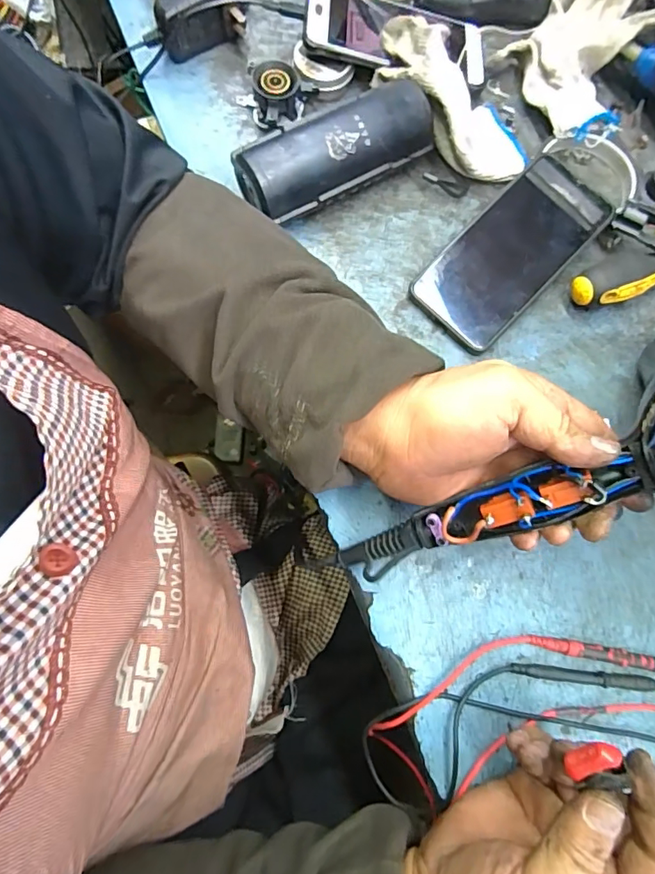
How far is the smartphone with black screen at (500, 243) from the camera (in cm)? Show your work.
Edges: (576, 177), (438, 323)
Real size ≈ 15.3 cm
Apparent size = √((576 − 438)² + (323 − 177)²) = 201 px
Focal length ≈ 490 px
Depth = focal length × real size ÷ apparent size = 490 × 15.3 ÷ 201 = 37.3 cm
